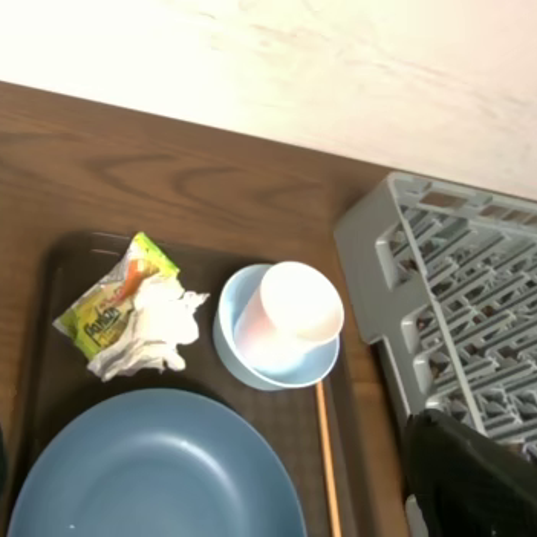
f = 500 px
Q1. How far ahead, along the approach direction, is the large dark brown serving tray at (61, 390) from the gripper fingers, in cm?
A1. Approximately 23.3 centimetres

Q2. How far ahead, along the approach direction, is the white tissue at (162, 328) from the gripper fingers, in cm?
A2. Approximately 28.5 centimetres

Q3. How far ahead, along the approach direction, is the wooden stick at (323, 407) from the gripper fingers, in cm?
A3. Approximately 28.5 centimetres

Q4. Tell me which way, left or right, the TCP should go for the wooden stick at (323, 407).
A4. Right

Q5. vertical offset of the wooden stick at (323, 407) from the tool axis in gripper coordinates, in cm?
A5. Down by 25.2 centimetres

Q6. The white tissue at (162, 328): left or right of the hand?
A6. Left

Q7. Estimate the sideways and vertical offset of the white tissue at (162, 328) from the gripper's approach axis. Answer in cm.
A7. Left by 3.4 centimetres and down by 16.4 centimetres

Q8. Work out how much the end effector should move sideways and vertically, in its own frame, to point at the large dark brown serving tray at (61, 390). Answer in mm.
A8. Left by 110 millimetres and down by 189 millimetres

